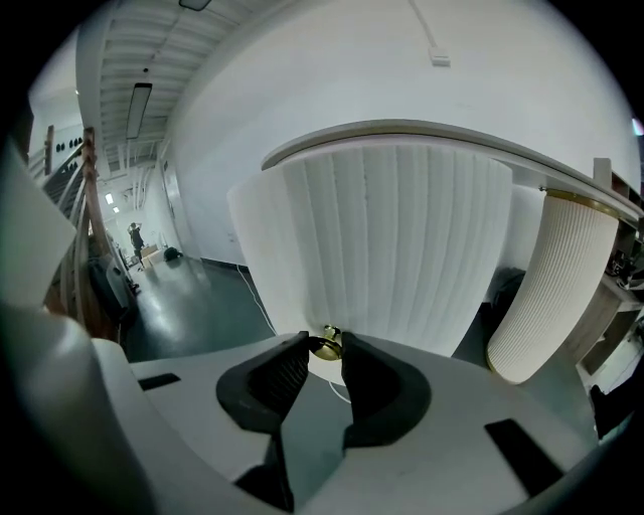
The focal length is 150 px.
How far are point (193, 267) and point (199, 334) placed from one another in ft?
7.446

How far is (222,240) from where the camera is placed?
2.152m

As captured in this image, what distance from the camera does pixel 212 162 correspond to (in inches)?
63.09

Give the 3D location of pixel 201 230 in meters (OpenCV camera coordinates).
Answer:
(-2.265, -0.529, 2.391)

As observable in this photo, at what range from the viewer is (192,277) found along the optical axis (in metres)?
2.266

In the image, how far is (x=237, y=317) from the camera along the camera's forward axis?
1.341m

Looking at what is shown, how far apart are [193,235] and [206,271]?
0.961 m

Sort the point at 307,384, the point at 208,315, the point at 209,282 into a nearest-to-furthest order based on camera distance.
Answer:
the point at 307,384 < the point at 208,315 < the point at 209,282

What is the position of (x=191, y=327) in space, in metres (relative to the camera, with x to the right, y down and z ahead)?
(-1.366, 0.717, 1.216)

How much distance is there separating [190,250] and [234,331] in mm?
3217

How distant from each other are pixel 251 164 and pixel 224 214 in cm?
88.3

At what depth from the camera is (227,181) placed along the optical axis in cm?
161.4

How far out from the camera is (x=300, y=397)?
69.4 centimetres

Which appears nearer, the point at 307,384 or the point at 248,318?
the point at 307,384

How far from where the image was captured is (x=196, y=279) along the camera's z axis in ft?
7.157

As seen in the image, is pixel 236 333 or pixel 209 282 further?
pixel 209 282

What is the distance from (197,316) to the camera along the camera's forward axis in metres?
1.365

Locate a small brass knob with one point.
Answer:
(325, 344)
